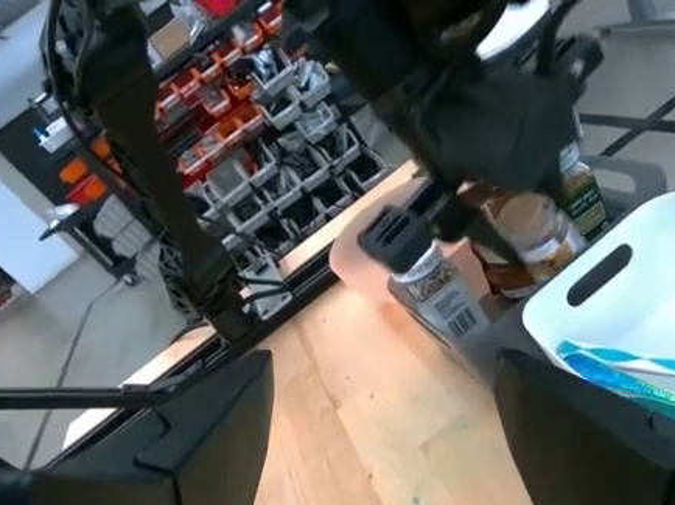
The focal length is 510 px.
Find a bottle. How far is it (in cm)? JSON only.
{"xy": [537, 227], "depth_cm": 33.4}
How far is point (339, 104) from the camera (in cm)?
224.0
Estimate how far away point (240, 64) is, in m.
2.06
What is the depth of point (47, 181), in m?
4.38
